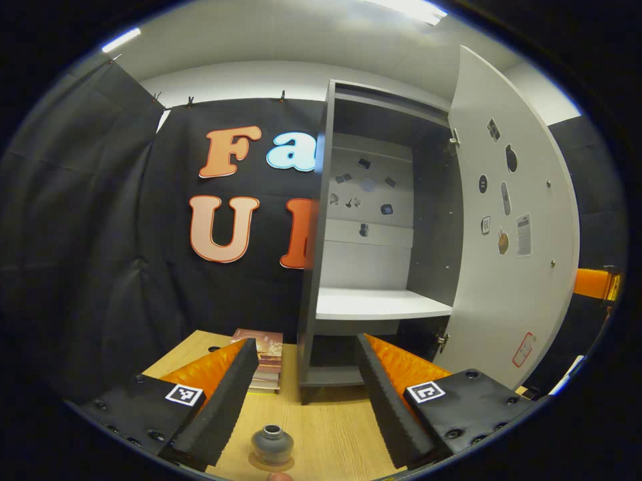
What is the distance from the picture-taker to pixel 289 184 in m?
0.909

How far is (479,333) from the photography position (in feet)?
1.062

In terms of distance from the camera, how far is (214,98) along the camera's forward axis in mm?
879

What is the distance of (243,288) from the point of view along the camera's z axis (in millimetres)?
870

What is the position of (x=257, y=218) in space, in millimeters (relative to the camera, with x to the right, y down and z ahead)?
(-266, -108, 882)

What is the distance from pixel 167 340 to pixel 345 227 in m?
1.073

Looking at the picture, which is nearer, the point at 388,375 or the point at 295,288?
the point at 388,375

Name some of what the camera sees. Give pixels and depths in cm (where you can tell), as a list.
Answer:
- grey cabinet (314, 267): 41.3 cm
- round brown coaster (259, 464)
- table (338, 427)

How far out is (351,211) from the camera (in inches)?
28.98

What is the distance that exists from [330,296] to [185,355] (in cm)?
61.7

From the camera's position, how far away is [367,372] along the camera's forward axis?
10.7 cm

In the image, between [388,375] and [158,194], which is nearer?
[388,375]

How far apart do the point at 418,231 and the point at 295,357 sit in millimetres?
720

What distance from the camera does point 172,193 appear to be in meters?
0.845

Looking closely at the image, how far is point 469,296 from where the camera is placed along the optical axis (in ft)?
1.290

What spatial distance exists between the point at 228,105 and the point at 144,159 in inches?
22.25

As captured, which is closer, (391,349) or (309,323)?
(391,349)

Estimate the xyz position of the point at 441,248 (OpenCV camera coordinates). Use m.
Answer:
(0.350, 0.023, 0.558)
